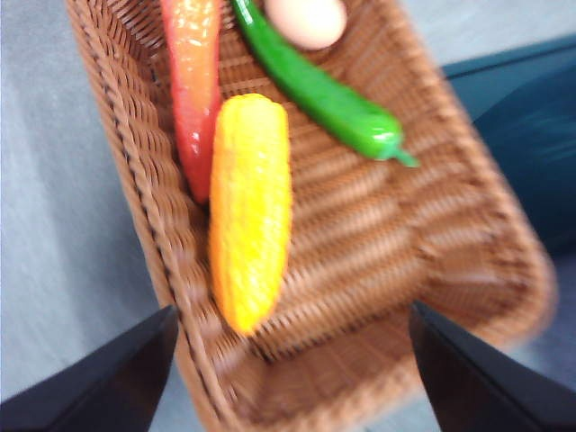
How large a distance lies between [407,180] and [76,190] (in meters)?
0.22

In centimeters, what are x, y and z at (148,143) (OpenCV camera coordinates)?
(-8.3, -4.1, 23.1)

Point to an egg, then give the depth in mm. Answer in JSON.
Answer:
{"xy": [306, 20], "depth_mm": 279}

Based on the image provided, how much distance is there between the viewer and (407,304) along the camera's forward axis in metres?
0.26

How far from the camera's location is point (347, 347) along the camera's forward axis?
0.23 meters

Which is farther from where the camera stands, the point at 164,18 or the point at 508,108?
the point at 508,108

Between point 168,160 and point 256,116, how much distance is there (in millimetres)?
60

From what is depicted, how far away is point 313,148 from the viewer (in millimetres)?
288

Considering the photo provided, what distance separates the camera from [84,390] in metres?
0.08

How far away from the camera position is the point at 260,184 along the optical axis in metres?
0.23

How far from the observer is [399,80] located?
0.27 meters

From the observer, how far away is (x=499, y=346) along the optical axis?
0.21m

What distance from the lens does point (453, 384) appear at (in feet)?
0.31

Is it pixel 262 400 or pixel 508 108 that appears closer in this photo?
pixel 262 400

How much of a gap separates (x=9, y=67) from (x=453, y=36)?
1.131 ft

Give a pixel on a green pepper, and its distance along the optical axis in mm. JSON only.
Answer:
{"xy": [315, 85], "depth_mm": 274}

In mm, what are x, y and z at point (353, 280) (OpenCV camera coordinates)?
(38, 41, 264)

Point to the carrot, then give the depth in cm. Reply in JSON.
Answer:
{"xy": [191, 81], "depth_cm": 24.8}

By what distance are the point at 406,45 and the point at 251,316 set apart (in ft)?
0.63

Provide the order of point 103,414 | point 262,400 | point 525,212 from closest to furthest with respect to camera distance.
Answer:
point 103,414 → point 262,400 → point 525,212
